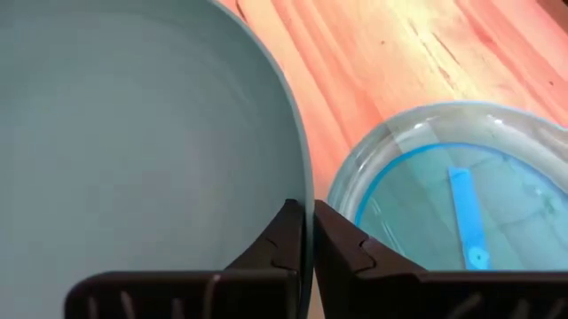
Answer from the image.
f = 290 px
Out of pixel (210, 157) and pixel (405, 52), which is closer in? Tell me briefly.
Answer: The nearer one is pixel (210, 157).
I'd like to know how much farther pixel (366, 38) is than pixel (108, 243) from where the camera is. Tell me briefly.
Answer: Around 4.4 cm deeper.
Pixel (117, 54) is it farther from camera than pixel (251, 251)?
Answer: yes
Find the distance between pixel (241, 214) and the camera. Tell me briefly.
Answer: 13.0 cm.
